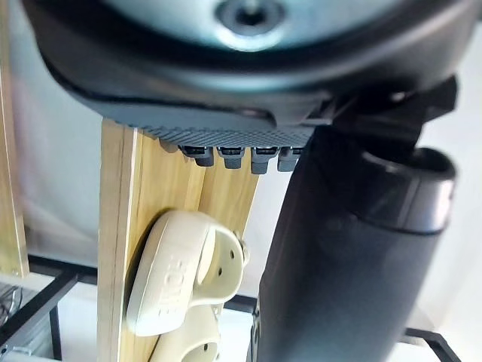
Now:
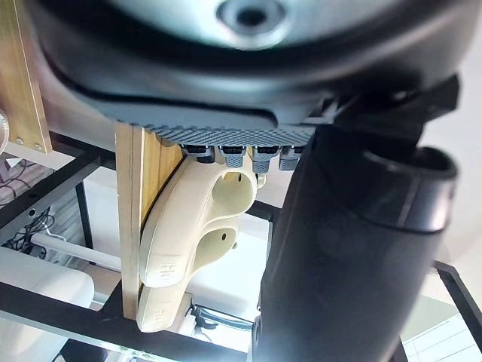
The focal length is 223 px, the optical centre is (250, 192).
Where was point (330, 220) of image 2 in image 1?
on the gripper
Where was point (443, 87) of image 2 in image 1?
on the gripper
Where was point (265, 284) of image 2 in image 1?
on the gripper
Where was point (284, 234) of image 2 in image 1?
on the gripper
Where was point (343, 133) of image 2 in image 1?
on the gripper
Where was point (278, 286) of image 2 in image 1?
on the gripper
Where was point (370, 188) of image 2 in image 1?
on the gripper
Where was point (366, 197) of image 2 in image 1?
on the gripper
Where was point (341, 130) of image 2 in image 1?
on the gripper
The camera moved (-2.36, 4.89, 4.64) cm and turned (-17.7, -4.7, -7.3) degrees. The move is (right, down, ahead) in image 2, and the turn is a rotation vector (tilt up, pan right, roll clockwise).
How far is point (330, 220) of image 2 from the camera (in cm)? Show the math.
Match in image 1: it moves with the camera, so can't triangulate
Depth by eye ~ 4.9 cm
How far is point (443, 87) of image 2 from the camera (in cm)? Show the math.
Match in image 1: it moves with the camera, so can't triangulate
Depth by eye ~ 4.9 cm
